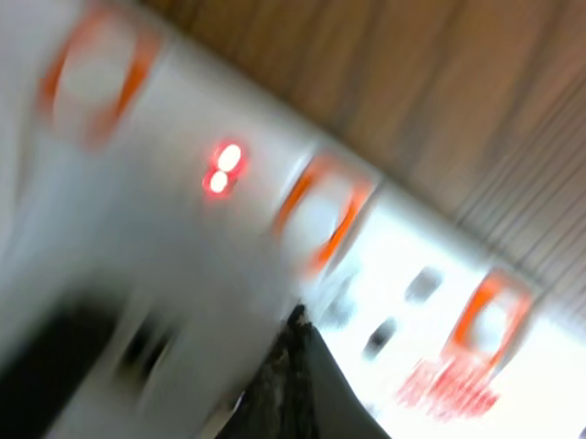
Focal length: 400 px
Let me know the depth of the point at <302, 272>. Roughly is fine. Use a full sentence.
Seen from the camera, the point at <302, 272> lies at a depth of 11 centimetres.
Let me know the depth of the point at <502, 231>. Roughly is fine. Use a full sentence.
Seen from the camera, the point at <502, 231> lies at a depth of 11 centimetres.
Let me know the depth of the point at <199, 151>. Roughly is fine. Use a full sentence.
Seen from the camera, the point at <199, 151> lies at a depth of 10 centimetres.
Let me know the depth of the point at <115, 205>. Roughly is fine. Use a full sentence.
Seen from the camera, the point at <115, 205> lies at a depth of 10 centimetres.
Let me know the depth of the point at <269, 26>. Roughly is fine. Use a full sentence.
Seen from the camera, the point at <269, 26> lies at a depth of 9 centimetres.
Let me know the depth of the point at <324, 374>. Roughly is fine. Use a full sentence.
Seen from the camera, the point at <324, 374> lies at a depth of 7 centimetres.
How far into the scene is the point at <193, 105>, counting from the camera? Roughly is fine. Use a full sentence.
The camera is separated from the point at <193, 105> by 10 centimetres.
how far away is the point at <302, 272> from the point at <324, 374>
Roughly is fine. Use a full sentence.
The distance from the point at <324, 374> to the point at <302, 272> is 4 centimetres.
